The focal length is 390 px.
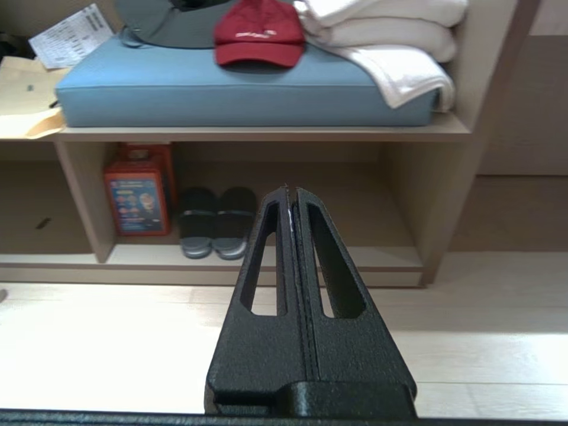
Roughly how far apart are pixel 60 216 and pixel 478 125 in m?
1.066

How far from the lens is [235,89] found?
2.314 ft

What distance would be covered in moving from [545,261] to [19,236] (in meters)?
1.442

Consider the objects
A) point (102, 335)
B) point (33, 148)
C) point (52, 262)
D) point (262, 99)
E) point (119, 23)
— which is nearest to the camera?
point (262, 99)

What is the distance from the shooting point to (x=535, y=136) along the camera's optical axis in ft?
4.391

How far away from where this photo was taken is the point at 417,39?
2.555ft

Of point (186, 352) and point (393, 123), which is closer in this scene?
point (393, 123)

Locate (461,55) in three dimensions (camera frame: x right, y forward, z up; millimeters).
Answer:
(349, 783, 312)

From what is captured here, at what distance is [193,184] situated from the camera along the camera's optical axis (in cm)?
120.8

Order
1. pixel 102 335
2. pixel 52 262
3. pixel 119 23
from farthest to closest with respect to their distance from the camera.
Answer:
pixel 119 23
pixel 52 262
pixel 102 335

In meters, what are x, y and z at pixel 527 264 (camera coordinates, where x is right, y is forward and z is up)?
(0.660, 1.082, -0.141)

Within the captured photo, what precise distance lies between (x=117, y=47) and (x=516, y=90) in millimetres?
1161

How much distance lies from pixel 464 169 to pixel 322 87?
0.336 meters

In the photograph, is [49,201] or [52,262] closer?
[52,262]

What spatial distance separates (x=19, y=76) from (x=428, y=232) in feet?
3.578

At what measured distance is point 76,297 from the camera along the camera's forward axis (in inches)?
36.61

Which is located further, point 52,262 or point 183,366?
point 52,262

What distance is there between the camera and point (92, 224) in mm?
858

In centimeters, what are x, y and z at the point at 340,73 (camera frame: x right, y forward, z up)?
(10.5, 73.0, 26.1)

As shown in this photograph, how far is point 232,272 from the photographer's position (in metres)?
0.940

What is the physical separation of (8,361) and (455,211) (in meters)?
1.024

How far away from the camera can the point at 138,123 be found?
726 mm

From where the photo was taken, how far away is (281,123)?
0.742 m
